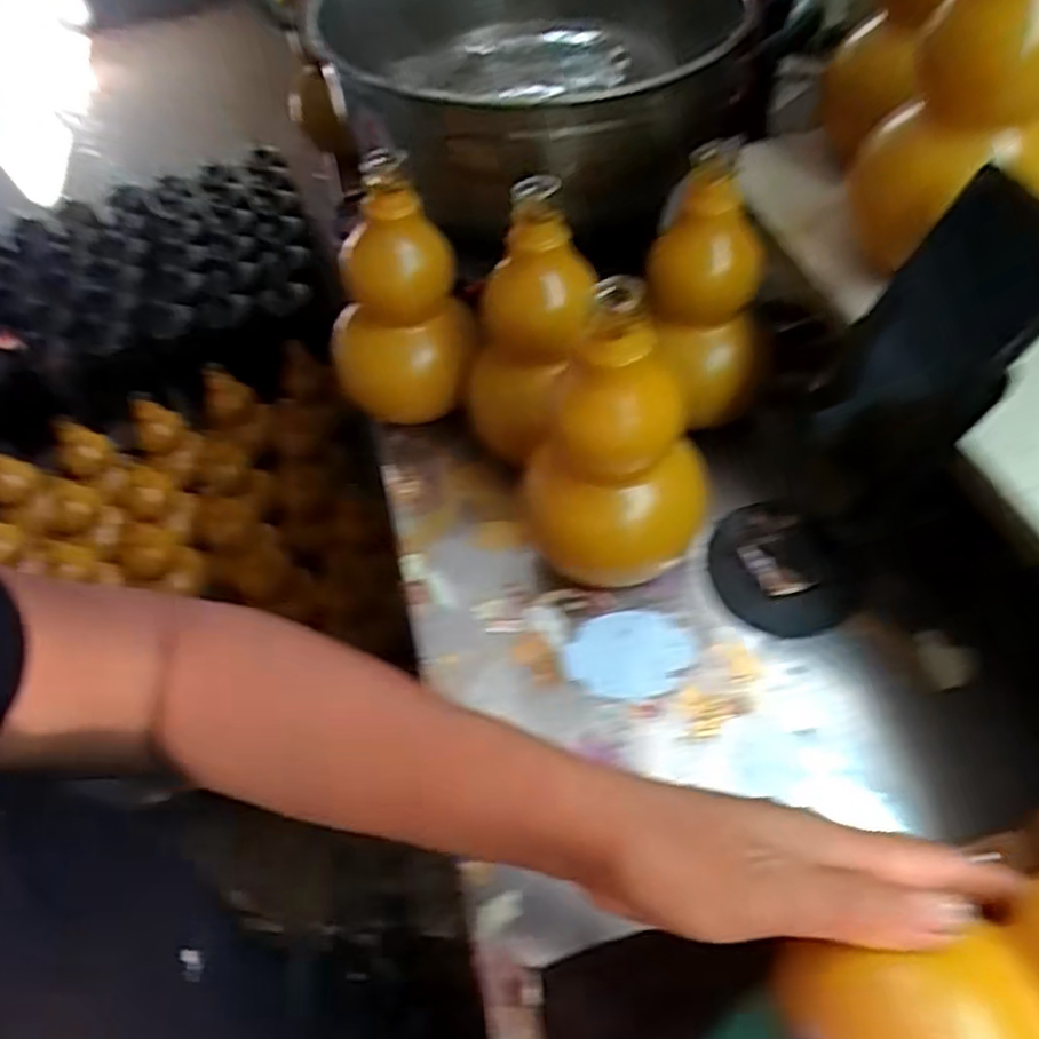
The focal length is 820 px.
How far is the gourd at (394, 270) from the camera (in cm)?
53.1
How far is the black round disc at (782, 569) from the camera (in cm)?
48.1
